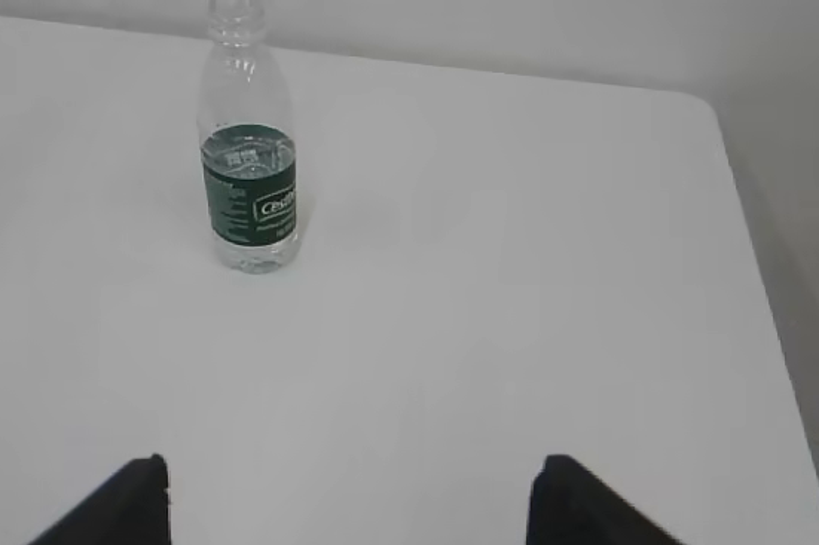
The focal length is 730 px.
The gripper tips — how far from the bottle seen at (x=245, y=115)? 34.2 cm
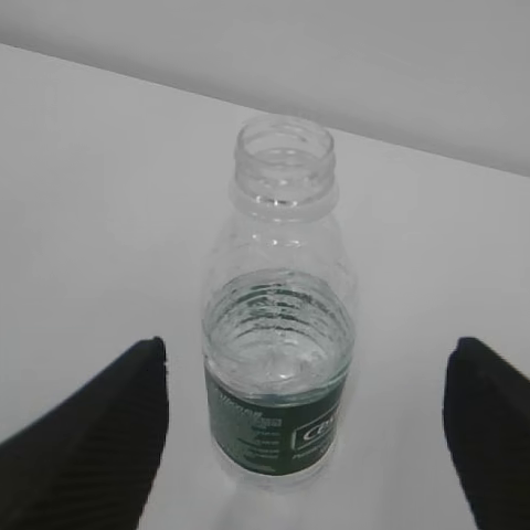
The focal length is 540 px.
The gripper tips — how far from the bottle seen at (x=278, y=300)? 7.4 cm
